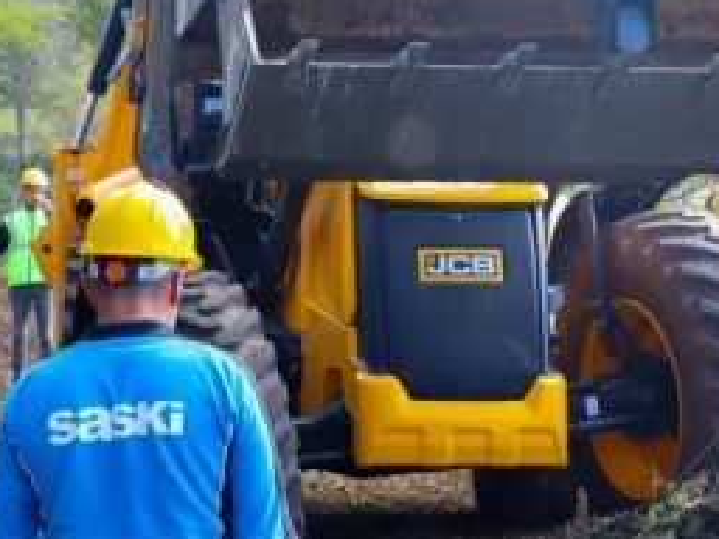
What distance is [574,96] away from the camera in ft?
26.0

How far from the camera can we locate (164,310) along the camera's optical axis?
17.1 ft

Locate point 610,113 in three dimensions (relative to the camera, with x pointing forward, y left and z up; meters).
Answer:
(7.99, -0.82, 0.51)

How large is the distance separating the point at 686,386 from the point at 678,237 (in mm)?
669

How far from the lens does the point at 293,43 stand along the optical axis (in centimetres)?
890

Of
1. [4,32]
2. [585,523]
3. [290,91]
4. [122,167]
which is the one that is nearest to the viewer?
[290,91]

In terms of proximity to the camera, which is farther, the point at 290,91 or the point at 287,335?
the point at 287,335

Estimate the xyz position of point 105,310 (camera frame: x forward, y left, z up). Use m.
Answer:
(5.19, 0.55, -0.09)

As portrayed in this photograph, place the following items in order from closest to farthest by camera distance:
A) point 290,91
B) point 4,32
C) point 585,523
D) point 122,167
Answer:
point 290,91
point 585,523
point 122,167
point 4,32

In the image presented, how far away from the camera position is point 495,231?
32.3ft

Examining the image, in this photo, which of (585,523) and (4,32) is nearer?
(585,523)

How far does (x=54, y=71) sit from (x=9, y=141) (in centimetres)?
221

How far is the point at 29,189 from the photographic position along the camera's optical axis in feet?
59.2

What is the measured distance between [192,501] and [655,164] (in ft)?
11.4

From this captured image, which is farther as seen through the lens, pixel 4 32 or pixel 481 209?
pixel 4 32

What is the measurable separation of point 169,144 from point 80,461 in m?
4.63

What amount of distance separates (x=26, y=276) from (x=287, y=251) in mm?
8364

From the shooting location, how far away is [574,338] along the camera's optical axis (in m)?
10.8

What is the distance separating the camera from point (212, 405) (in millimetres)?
5082

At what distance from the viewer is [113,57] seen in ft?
39.2

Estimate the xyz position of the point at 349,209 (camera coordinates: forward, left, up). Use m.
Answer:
(9.74, 0.04, 0.24)

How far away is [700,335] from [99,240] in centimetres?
508

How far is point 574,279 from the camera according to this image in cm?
1077
